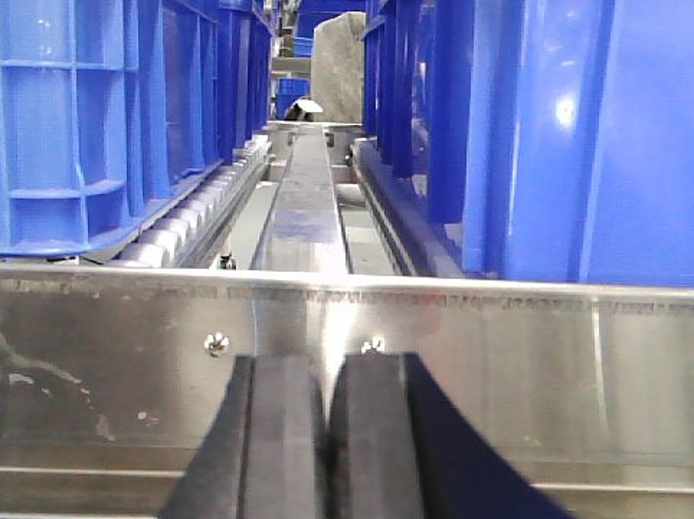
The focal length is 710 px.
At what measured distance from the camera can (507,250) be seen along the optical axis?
0.28m

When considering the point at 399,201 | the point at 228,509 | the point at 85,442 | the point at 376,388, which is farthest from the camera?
the point at 399,201

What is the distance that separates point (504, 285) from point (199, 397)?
11.8 centimetres

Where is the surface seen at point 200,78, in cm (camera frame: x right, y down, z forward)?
(-11.5, -14.3, 54.4)

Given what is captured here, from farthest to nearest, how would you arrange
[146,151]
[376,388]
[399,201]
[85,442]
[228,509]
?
[399,201]
[146,151]
[85,442]
[376,388]
[228,509]

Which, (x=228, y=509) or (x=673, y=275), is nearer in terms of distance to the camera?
(x=228, y=509)

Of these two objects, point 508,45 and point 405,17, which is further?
point 405,17

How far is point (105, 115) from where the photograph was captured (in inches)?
12.49

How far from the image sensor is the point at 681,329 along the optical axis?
266 millimetres

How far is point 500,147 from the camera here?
0.876ft

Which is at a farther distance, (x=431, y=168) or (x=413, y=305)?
(x=431, y=168)

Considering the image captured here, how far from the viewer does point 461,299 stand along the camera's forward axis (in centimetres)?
26.2

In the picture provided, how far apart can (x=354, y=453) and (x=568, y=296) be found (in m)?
0.20

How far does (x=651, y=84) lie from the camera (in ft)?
0.88

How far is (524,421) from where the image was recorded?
0.26 metres

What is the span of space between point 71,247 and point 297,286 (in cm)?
10.4

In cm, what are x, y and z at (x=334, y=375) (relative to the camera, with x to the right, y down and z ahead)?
(-0.5, 4.3, 26.4)

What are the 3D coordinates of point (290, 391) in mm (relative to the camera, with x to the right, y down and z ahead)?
(-8, 18, 99)

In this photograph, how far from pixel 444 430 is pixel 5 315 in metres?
0.21

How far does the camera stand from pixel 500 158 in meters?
0.27

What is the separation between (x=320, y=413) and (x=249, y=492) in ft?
0.06

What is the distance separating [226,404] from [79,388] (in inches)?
6.89

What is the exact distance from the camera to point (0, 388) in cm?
25.1
